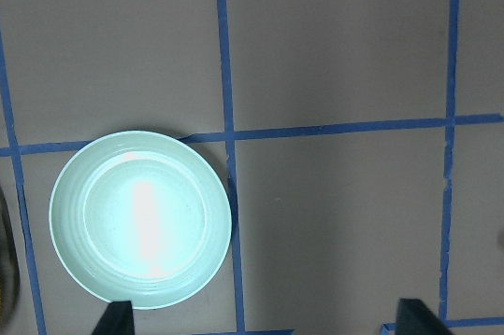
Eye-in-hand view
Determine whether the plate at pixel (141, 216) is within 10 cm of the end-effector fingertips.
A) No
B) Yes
A)
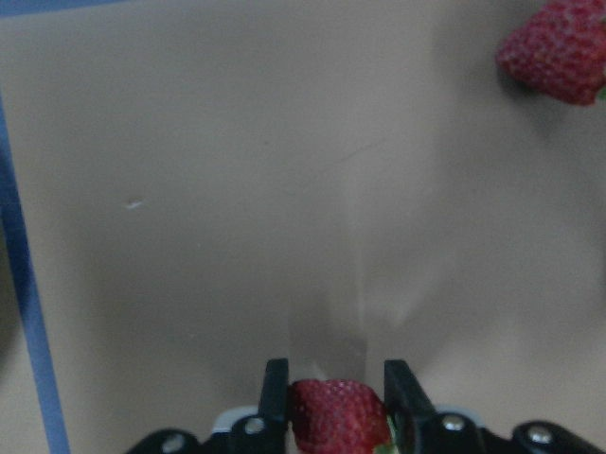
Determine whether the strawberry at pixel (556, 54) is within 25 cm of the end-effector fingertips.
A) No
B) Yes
B)
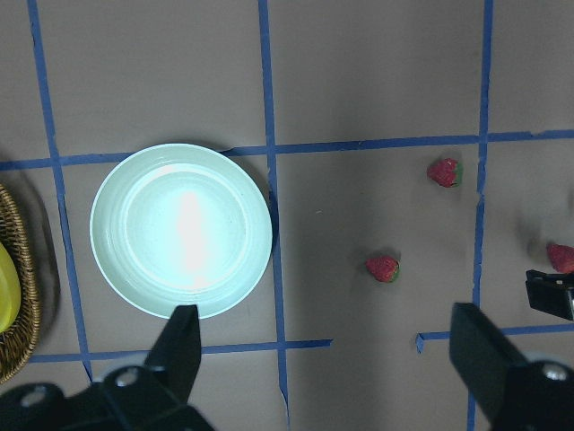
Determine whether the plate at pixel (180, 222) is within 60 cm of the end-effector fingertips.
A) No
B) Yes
B)
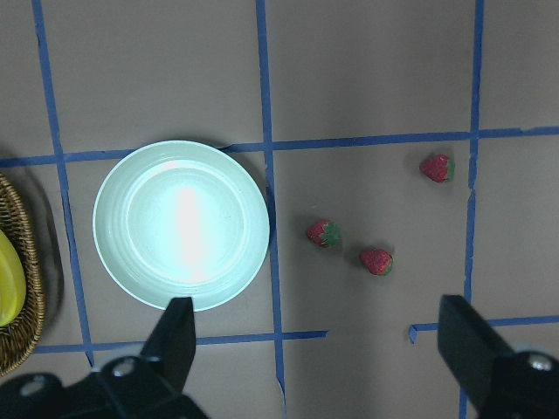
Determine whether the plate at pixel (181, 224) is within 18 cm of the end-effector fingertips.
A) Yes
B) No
B)
